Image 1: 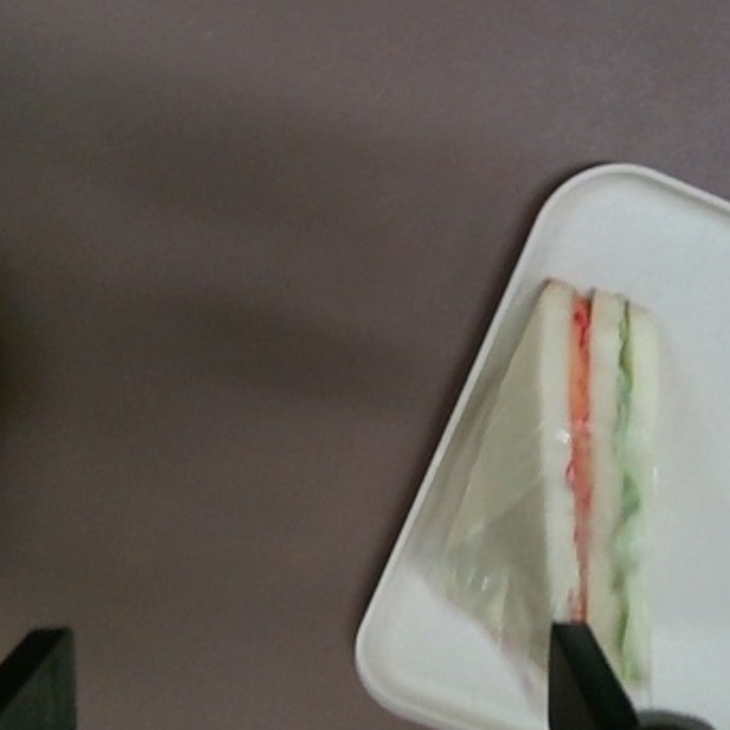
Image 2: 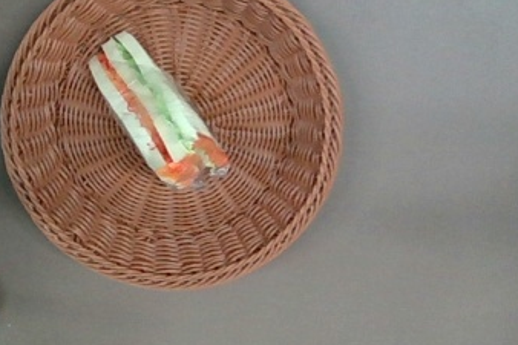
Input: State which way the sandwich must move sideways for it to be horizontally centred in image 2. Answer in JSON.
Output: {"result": "right"}
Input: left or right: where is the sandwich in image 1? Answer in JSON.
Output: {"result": "right"}
